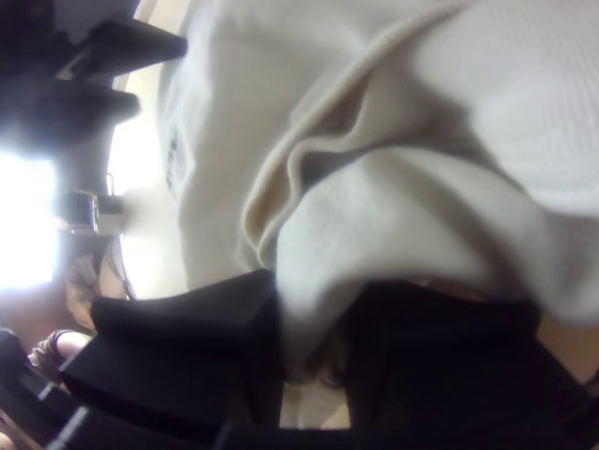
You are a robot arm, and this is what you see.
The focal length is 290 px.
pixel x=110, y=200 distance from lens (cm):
50.3
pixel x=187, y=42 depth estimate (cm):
14.7
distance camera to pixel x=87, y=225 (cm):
47.0
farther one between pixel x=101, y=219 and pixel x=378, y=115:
pixel x=101, y=219
